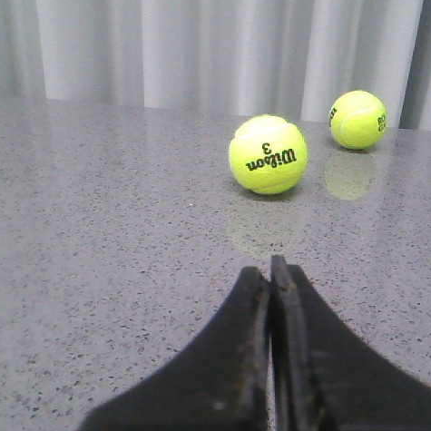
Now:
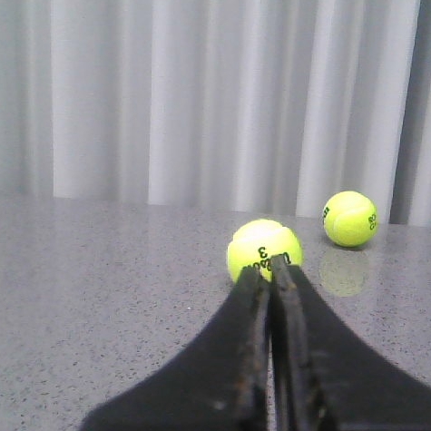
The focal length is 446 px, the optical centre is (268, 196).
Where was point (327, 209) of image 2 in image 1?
[334, 109]
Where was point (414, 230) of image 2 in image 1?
[424, 134]
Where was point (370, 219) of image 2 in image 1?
[379, 119]
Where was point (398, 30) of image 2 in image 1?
out of view
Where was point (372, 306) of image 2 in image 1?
[378, 204]
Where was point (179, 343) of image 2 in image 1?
[181, 237]
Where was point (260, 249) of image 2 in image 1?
[264, 146]
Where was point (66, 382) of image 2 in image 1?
[68, 270]
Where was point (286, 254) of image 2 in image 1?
[291, 150]
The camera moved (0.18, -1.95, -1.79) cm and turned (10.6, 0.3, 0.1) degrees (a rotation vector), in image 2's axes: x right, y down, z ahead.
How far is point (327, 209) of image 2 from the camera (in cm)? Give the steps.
In image 1: (334, 109)
Lens distortion: small
Corrected for the turn = (334, 109) rotated by (-10.6, -0.3, -0.1) degrees = (330, 193)
Shift in y = 193 - 209 = -16 px
Pixels from centre = 193 - 196 = -3 px
Depth = (focal length * move down - pixels from centre * move ahead) / shift = (446 * (-1.95) - (-3) * (-1.79)) / (-16) = (-869.7 - 5.37) / (-16) = -875.07 / (-16) = 54.7 cm
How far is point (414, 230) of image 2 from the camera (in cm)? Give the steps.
In image 1: (424, 134)
Lens distortion: small
Corrected for the turn = (424, 134) rotated by (-10.6, -0.3, -0.1) degrees = (420, 217)
Shift in y = 217 - 230 = -13 px
Pixels from centre = 217 - 196 = 21 px
Depth = (focal length * move down - pixels from centre * move ahead) / shift = (446 * (-1.95) - 21 * (-1.79)) / (-13) = (-869.7 - (-37.59)) / (-13) = -832.11 / (-13) = 64.0 cm
